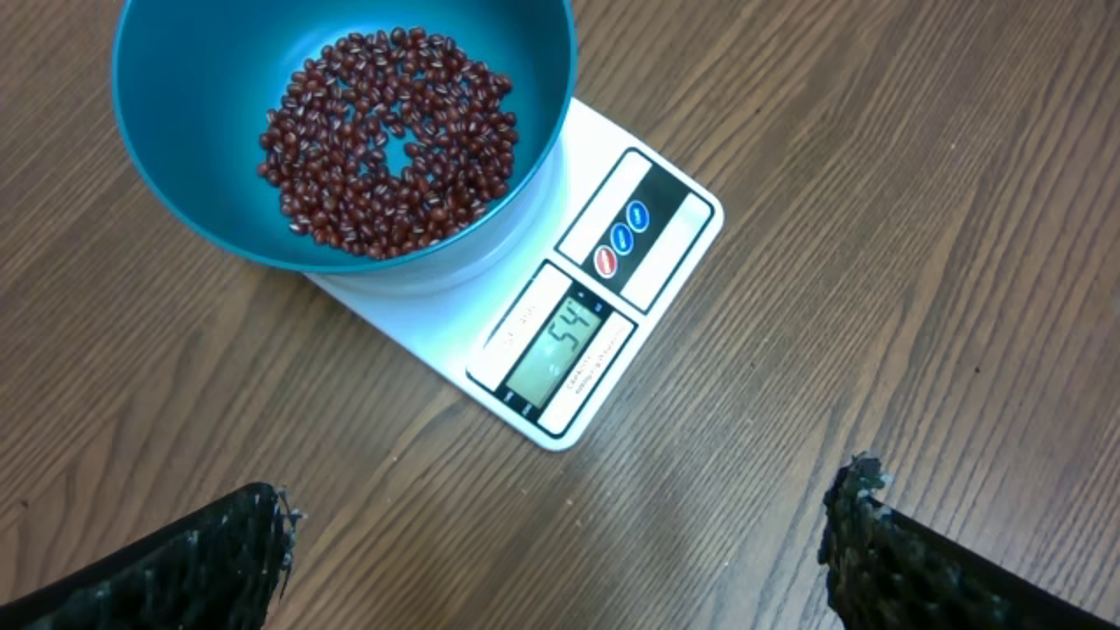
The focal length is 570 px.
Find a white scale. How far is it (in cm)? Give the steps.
Position in the image: (527, 308)
Endpoints: (435, 368), (612, 125)
Size in the image = sqrt((612 - 435)**2 + (368 - 125)**2) = 301 px
True size ~ 15.0 cm
Depth = focal length * true size / size in the image = 570 * 15.0 / 301 = 28.4 cm
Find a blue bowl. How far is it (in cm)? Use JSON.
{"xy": [207, 53], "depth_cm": 23.5}
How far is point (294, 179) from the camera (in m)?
0.256
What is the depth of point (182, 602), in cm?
7.2
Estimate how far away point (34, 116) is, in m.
0.307
